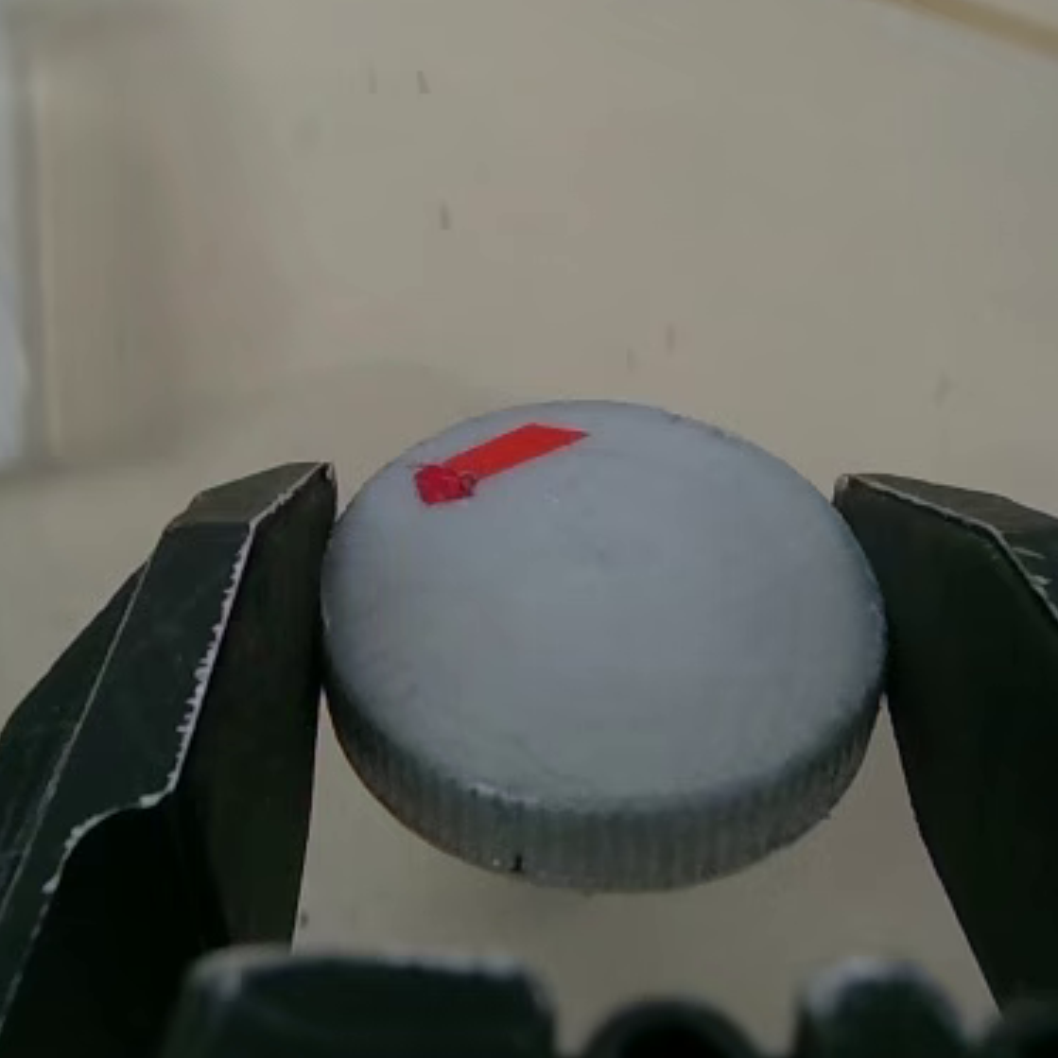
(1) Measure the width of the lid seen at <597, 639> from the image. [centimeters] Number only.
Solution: 4.3
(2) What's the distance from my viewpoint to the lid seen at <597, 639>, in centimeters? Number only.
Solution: 8.3
